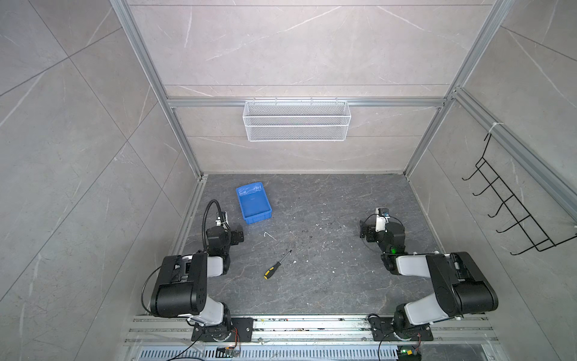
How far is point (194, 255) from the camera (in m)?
0.506
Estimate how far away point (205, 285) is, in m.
0.501
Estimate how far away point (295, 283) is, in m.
0.855
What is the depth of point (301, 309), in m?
0.797
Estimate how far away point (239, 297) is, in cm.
82.0
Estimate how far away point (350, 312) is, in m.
0.789
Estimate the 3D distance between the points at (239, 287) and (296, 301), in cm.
22.5
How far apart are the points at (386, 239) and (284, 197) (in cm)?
53.8
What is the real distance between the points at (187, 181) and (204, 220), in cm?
55.7
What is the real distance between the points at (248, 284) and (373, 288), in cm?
48.4
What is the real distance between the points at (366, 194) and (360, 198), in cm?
4.6
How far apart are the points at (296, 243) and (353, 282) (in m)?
0.275
